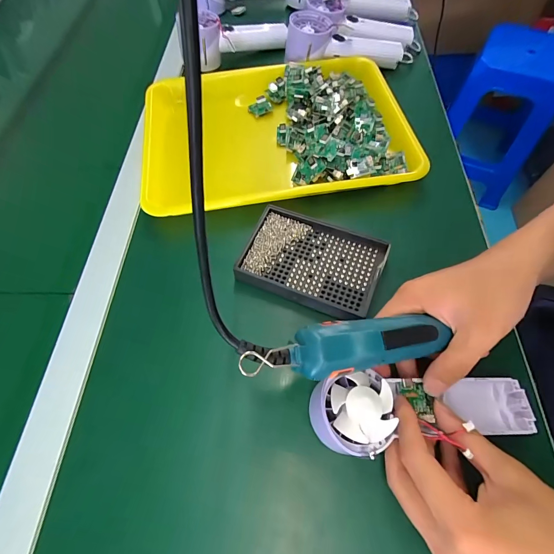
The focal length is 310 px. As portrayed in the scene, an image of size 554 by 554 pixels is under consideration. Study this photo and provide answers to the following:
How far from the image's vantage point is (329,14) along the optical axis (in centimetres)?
46.2

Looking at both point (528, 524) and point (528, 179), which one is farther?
point (528, 179)

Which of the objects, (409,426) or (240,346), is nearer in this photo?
(240,346)

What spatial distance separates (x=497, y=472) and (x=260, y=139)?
0.415m

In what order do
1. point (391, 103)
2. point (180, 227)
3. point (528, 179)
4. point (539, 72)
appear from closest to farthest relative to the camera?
point (180, 227)
point (391, 103)
point (539, 72)
point (528, 179)

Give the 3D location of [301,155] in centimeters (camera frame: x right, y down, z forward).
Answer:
(3.0, -15.1, 38.9)

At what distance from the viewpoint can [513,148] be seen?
3.539 feet

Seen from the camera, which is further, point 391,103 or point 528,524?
point 391,103

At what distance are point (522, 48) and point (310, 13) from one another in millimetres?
899

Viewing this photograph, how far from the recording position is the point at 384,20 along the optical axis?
1.660 ft

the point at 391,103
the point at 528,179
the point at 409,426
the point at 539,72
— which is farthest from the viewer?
the point at 528,179

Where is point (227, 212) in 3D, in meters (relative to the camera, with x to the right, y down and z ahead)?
(-0.057, -0.073, 0.359)

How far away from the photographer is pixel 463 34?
1151 mm

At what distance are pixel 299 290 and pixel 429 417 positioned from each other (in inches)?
5.91

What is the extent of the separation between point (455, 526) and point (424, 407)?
0.084 meters

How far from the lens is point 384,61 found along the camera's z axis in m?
0.479

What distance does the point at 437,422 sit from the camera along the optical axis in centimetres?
23.6

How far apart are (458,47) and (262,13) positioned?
1.002 m

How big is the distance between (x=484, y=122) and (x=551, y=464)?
1.354 metres

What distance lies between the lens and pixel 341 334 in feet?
0.659

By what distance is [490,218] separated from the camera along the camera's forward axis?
4.031 feet

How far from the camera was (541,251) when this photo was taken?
0.239 m

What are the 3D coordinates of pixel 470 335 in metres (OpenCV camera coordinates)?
(0.144, 0.044, 0.233)
